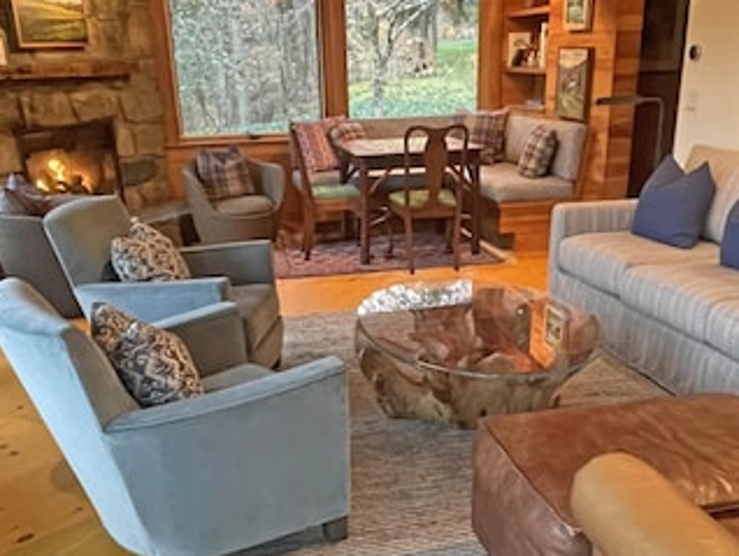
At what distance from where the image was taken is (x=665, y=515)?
125cm

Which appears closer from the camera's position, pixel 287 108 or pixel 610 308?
pixel 610 308

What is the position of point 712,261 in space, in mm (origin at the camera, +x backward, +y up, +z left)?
(-3568, 65, -1552)

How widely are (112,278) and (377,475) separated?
1330mm

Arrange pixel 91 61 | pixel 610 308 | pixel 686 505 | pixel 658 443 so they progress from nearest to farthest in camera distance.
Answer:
pixel 686 505 → pixel 658 443 → pixel 610 308 → pixel 91 61

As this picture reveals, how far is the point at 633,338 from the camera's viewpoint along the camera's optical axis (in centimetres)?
358

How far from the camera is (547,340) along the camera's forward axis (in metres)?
2.92

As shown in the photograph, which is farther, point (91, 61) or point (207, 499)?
point (91, 61)

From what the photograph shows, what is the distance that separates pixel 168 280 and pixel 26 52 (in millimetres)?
3509

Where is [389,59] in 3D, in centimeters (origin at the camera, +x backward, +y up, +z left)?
(-718, 186, -18)

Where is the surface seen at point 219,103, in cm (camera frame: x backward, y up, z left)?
(-692, 142, 124)

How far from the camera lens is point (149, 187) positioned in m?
6.58

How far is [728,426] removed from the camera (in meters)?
2.00

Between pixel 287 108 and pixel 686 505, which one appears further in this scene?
pixel 287 108

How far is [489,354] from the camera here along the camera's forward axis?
2.82 metres

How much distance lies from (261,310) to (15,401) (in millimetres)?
1234

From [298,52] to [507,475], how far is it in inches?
225

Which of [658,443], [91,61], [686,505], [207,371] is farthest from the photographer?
[91,61]

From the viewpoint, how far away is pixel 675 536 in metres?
1.20

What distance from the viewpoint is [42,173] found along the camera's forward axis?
238 inches

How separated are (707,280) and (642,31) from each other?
3.37m

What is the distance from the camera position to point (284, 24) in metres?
6.93

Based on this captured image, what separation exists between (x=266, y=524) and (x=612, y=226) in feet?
8.97
